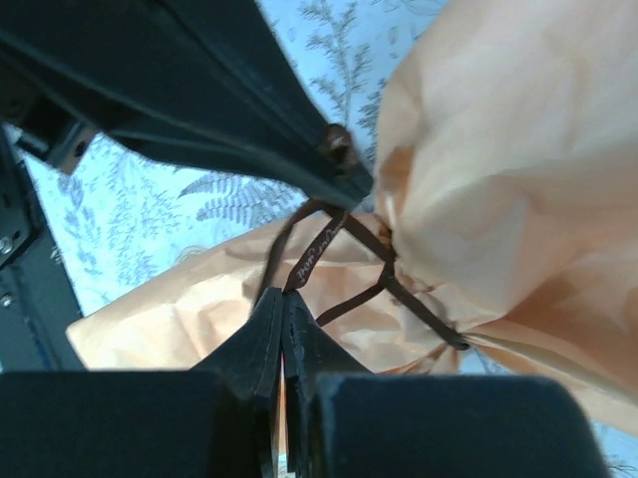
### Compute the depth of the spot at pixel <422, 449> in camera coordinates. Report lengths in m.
The spot at pixel <422, 449> sits about 0.03 meters away.

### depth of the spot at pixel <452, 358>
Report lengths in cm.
Approximately 18 centimeters.

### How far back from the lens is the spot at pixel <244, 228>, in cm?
About 27 centimeters from the camera.

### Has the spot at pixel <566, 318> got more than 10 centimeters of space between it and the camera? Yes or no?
yes

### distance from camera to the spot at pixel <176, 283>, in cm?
20 centimeters.

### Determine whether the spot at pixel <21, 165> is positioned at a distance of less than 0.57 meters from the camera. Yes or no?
yes

